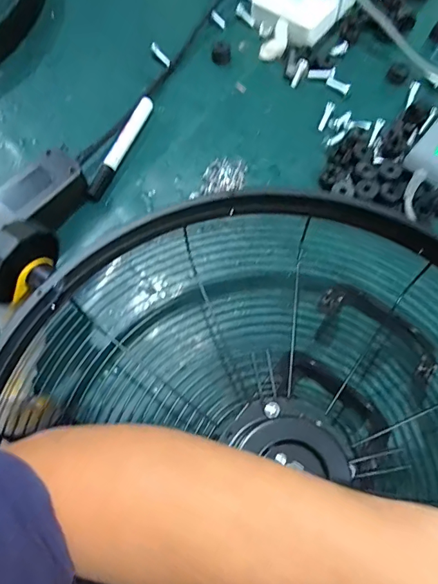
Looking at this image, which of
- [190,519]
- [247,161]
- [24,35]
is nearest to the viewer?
[190,519]

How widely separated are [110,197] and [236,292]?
183 mm

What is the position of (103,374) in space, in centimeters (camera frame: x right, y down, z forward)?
(-11.3, 8.1, 41.6)

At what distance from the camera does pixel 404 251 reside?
1.248 feet

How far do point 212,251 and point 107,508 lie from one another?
238 mm

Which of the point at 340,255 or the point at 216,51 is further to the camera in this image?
the point at 216,51

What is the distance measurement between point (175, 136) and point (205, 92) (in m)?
0.073

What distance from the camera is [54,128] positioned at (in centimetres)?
51.4

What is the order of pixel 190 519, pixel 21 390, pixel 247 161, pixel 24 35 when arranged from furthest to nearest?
1. pixel 24 35
2. pixel 247 161
3. pixel 21 390
4. pixel 190 519

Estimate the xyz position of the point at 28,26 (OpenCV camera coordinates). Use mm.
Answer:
(-258, -360, 579)

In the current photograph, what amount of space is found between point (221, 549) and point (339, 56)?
55.8 cm

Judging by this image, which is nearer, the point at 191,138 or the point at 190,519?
the point at 190,519

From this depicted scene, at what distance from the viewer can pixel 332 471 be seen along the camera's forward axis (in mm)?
303

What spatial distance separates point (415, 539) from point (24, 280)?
0.305 meters

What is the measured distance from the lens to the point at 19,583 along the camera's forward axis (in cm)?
19.5

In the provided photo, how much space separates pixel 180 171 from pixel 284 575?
404 mm

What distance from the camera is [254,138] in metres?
0.513

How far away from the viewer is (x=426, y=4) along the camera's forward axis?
0.565 meters

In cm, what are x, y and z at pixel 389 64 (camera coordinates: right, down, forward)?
(21.6, -28.7, 53.9)

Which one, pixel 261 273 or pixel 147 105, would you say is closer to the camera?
pixel 261 273

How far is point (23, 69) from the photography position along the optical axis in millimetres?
559

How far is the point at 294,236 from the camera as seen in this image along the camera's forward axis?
397 millimetres

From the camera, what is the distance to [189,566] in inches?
8.72
